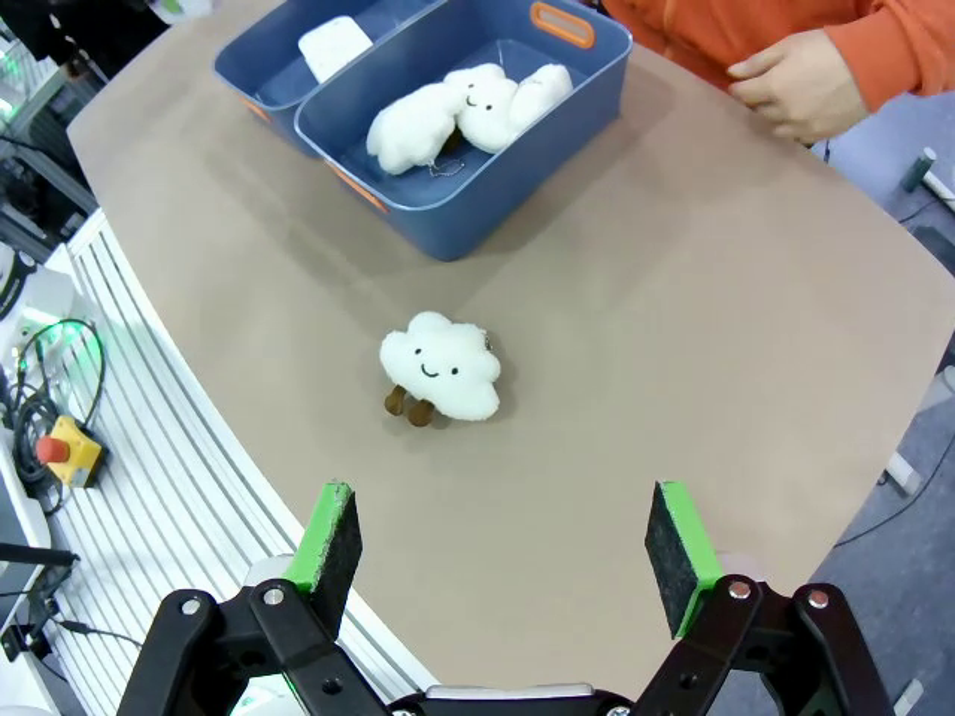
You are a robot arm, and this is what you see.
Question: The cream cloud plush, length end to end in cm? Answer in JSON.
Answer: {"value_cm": 9.6}

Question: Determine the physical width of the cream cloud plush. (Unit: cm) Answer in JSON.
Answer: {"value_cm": 6.4}

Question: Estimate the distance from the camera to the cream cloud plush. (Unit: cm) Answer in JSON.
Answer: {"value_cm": 40.1}

